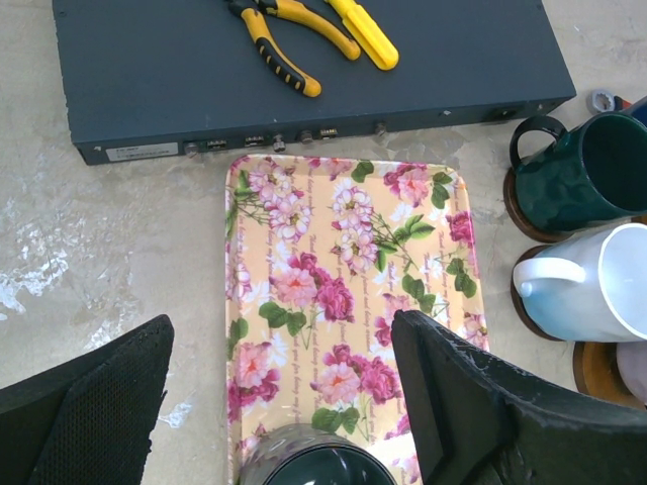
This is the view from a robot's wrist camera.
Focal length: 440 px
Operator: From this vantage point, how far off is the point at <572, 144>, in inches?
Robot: It's 13.7 inches away.
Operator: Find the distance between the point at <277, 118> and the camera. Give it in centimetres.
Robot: Depth: 32.4 centimetres.
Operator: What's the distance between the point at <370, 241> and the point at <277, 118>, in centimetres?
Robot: ~12.6 centimetres
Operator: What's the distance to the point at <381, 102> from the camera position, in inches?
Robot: Maybe 14.0 inches.
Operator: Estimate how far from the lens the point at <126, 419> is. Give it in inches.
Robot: Maybe 4.1 inches.
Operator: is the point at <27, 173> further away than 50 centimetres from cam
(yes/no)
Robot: no
